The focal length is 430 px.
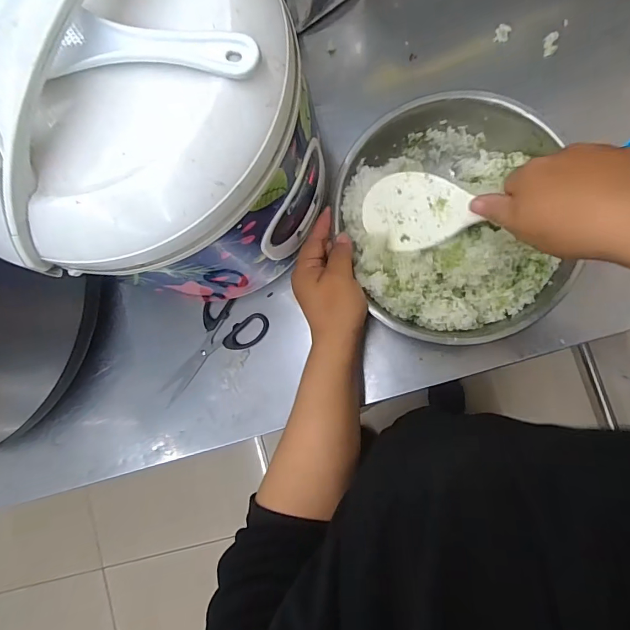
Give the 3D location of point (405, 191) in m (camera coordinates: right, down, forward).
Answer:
(0.078, -0.107, 0.372)

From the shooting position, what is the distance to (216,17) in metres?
0.250

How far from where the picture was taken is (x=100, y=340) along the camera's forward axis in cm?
49.0

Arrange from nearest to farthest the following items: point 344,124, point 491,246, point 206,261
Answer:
point 206,261 → point 491,246 → point 344,124

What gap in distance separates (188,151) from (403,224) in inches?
7.83

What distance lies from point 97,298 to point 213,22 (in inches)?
12.58

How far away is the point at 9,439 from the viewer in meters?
0.476

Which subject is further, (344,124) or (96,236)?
(344,124)

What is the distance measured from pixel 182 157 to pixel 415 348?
0.295 metres

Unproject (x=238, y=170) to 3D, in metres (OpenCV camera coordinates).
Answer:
(-0.046, -0.086, 0.257)

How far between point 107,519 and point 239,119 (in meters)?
1.640

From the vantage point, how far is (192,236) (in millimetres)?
270

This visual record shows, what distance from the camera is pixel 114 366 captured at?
1.652 ft

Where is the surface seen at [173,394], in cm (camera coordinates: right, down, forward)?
(-16.1, 9.1, 49.1)

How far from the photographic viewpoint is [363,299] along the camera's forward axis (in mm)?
374

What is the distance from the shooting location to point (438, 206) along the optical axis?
1.179 feet

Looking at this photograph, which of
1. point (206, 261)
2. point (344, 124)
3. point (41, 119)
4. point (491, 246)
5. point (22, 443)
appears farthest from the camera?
point (344, 124)

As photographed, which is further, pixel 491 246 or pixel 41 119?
pixel 491 246

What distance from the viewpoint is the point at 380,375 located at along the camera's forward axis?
451mm

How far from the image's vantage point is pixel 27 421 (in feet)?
1.538

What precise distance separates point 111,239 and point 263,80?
0.429ft

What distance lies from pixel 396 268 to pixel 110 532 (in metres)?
1.555

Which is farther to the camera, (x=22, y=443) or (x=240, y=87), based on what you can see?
(x=22, y=443)
